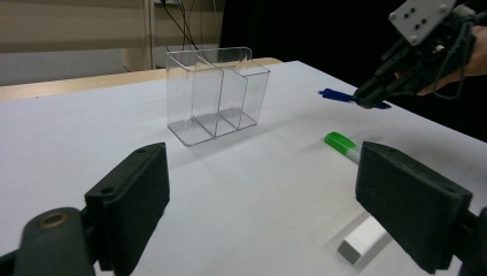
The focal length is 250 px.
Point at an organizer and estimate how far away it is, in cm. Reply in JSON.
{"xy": [217, 81], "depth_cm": 28.7}
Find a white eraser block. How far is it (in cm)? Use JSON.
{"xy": [358, 242], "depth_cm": 21.5}
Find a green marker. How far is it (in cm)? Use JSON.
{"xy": [340, 143], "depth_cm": 35.9}
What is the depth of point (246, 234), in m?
0.227
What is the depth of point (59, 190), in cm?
23.0
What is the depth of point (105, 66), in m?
2.025
